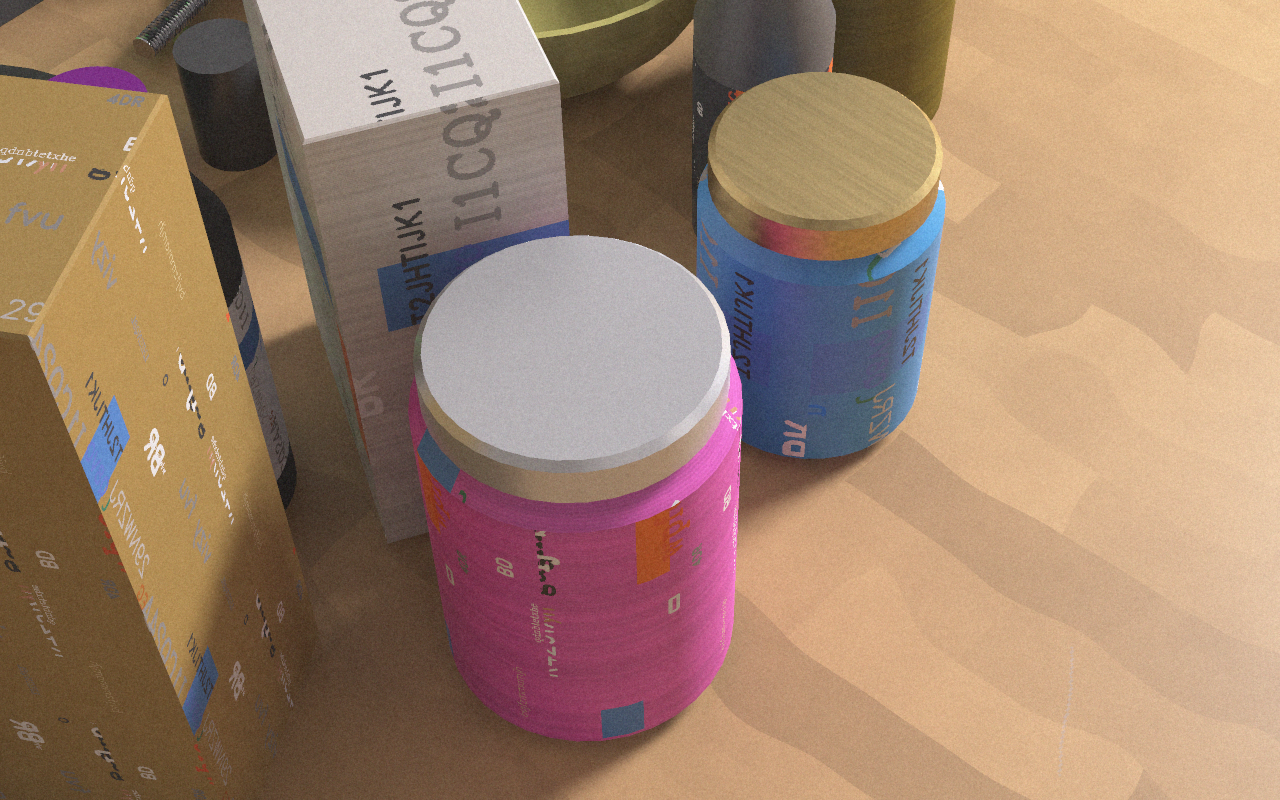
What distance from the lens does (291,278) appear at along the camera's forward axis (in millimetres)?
601

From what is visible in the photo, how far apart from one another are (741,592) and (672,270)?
0.404 feet

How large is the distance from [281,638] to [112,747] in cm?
5.6

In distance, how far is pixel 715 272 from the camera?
1.651 feet

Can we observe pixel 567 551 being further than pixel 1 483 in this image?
Yes

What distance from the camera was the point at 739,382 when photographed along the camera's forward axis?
435 mm

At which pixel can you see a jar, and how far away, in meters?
[822, 256], 0.478 meters

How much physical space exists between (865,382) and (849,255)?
0.171 feet

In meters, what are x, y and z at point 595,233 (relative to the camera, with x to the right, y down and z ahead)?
(-0.015, -0.057, 0.612)

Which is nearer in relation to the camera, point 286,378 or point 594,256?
point 594,256

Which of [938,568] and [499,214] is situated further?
[938,568]

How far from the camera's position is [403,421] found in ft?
1.612

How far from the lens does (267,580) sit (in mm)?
458

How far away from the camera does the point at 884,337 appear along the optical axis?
505mm

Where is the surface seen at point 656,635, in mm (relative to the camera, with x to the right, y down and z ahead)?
(4, 59, 449)

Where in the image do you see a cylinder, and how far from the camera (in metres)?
(224, 95), 0.608 metres

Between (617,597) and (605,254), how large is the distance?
0.083 meters

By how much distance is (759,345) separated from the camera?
0.508m

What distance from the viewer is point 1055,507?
0.534 meters
